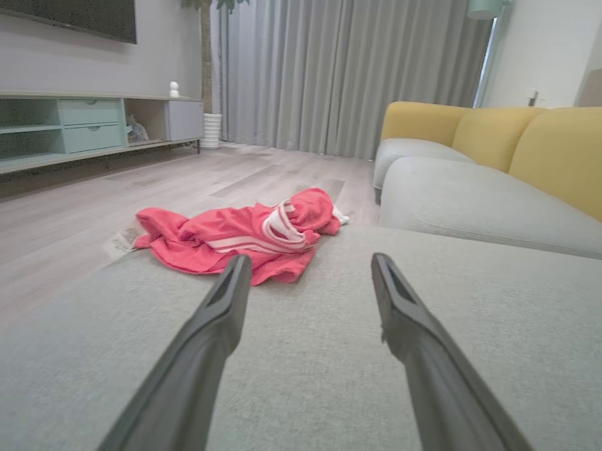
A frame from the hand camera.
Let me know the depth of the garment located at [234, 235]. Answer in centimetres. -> Around 37.4cm
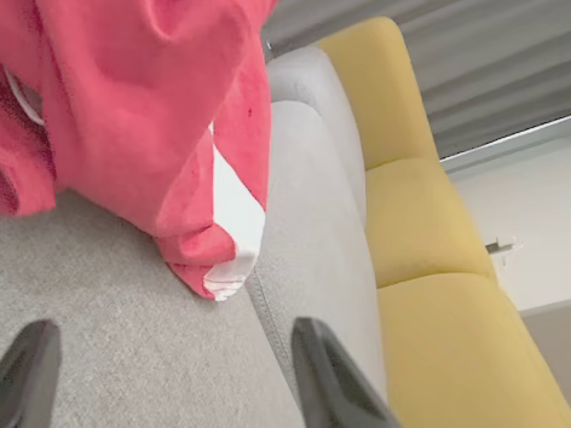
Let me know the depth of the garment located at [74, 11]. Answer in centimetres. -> Around 15.4cm
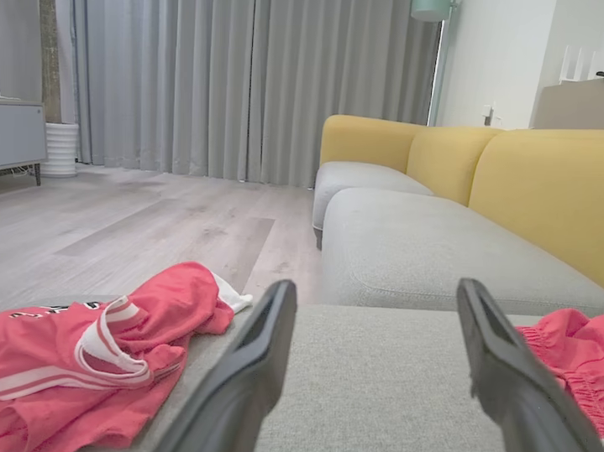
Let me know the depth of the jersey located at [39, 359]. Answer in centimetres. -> Around 30.6cm
